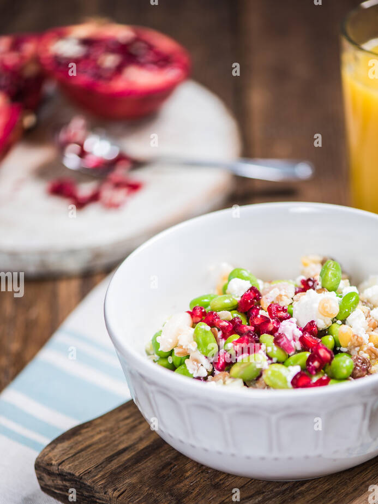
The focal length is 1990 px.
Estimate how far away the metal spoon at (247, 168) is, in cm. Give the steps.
Edges: (61, 151), (311, 165)
True size across the view ≈ 13.3 cm
Size in the image = √((311 − 61)² + (165 − 151)²) = 250 px
Depth = focal length × true size ÷ size in the image = 1990 × 13.3 ÷ 250 = 105.9 cm
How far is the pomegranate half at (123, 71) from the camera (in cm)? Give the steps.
Edges: (39, 54), (188, 76)
True size across the view ≈ 8.1 cm
Size in the image = √((188 − 39)² + (76 − 54)²) = 151 px
Depth = focal length × true size ÷ size in the image = 1990 × 8.1 ÷ 151 = 106.7 cm
